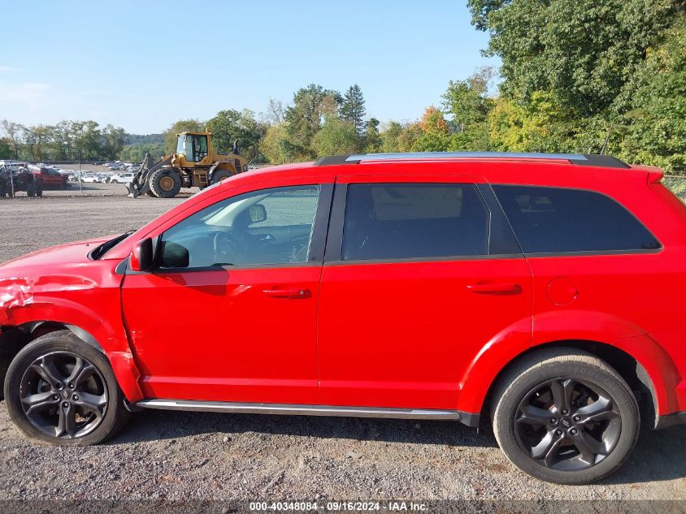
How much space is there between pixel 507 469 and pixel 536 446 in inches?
9.7

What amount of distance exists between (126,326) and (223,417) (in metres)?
1.07

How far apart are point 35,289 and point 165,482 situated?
1462 mm

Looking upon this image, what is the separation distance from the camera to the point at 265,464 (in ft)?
10.5

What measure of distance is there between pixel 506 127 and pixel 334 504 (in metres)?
40.0

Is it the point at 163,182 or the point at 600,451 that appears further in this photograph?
the point at 163,182

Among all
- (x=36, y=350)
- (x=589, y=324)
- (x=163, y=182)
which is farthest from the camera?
(x=163, y=182)

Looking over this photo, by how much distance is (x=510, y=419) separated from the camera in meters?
2.96

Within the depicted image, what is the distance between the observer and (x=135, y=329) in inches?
126

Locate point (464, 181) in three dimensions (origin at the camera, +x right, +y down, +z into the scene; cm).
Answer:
(71, -44, 306)

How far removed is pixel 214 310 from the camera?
3.09m

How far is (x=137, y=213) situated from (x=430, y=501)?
56.7ft

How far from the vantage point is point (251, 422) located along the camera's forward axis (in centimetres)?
374

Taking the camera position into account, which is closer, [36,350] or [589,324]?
[589,324]

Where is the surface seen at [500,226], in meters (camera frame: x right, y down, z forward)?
(0.89, -0.17, 2.98)

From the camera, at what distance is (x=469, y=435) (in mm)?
3538

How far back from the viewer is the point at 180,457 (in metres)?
3.29

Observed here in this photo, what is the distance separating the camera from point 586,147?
93.3ft

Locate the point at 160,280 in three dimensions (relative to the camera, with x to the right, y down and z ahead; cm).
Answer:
(-109, 14, 314)

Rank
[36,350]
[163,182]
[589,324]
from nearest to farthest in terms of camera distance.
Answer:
[589,324]
[36,350]
[163,182]

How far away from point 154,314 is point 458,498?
204 cm

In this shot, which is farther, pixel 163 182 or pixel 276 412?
pixel 163 182

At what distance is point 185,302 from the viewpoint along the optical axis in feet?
10.2
